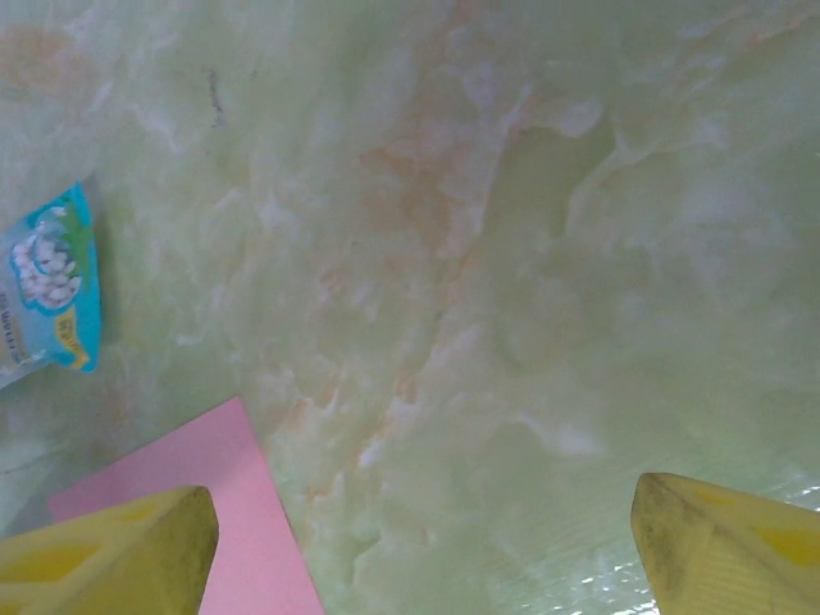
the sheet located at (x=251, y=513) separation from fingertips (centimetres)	15.7
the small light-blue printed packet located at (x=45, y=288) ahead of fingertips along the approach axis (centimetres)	16.0
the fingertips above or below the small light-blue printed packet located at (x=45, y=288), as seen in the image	below
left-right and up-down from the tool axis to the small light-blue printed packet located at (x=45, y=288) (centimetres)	18.7 to the left and 2.3 down
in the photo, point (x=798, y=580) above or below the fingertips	below
